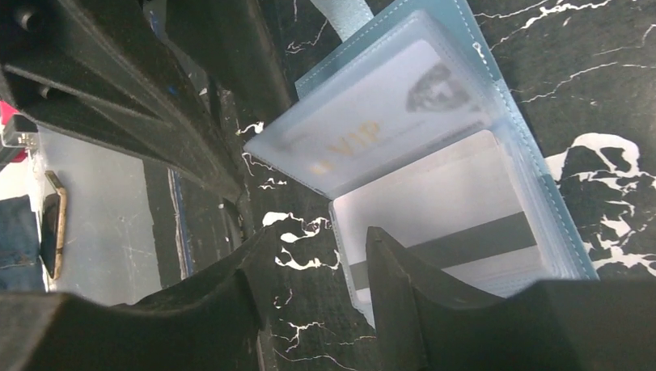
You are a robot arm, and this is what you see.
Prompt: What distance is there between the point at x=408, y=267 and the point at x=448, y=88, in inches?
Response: About 2.8 in apart.

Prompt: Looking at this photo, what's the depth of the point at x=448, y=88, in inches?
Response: Depth: 5.1 in.

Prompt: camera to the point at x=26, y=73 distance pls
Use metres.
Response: About 0.102 m from the camera.

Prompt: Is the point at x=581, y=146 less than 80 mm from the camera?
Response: Nope

